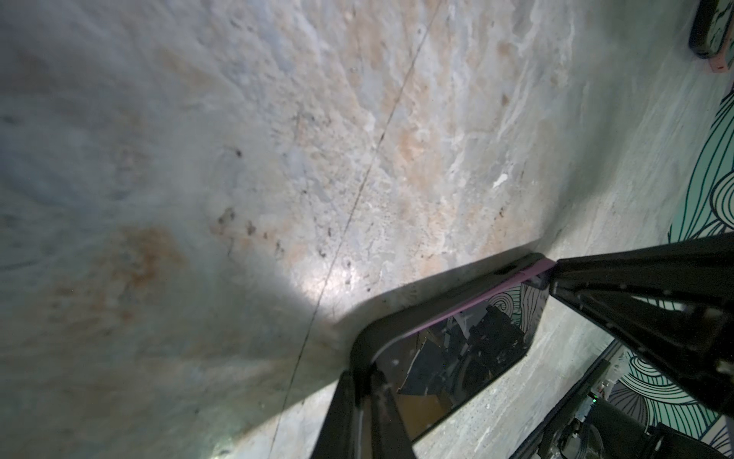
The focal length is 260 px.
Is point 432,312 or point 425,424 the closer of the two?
point 432,312

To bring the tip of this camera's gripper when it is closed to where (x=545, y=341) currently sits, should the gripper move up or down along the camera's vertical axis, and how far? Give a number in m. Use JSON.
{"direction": "down", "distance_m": 0.039}

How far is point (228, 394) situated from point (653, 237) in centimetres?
55.0

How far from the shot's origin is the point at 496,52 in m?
0.098

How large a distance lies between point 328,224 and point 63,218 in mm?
56

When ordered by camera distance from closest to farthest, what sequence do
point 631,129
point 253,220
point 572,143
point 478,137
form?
point 253,220 < point 478,137 < point 572,143 < point 631,129

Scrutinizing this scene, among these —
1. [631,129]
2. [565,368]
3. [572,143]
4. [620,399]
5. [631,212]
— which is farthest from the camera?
[620,399]

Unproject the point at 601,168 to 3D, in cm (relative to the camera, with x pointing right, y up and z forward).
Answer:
(17.8, 4.7, 19.1)

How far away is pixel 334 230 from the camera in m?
0.081

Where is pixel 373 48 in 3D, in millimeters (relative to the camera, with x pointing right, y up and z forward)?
(3, 49, 72)

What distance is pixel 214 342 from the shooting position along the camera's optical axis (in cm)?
7.0

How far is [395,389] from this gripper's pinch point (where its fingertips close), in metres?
0.019

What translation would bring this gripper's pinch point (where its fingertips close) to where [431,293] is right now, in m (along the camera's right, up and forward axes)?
(0.033, 0.026, 0.024)

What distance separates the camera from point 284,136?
6.6 cm

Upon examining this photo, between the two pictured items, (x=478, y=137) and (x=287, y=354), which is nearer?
(x=287, y=354)

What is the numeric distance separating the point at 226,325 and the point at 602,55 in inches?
8.65

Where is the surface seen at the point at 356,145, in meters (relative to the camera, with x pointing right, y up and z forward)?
(-0.002, 0.025, 0.077)

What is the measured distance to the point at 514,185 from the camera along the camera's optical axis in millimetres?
131

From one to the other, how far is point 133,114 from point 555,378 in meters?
0.397

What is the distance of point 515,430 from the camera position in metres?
0.262

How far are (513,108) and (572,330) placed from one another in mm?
265

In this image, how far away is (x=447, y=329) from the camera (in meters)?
0.113

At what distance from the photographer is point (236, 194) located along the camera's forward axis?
0.064 meters

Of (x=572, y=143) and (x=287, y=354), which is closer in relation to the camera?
(x=287, y=354)

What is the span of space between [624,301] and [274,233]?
0.197m

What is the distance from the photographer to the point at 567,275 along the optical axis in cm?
15.2

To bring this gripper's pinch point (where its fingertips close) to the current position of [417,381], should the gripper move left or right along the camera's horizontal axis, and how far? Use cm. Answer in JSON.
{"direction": "right", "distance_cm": 2.5}
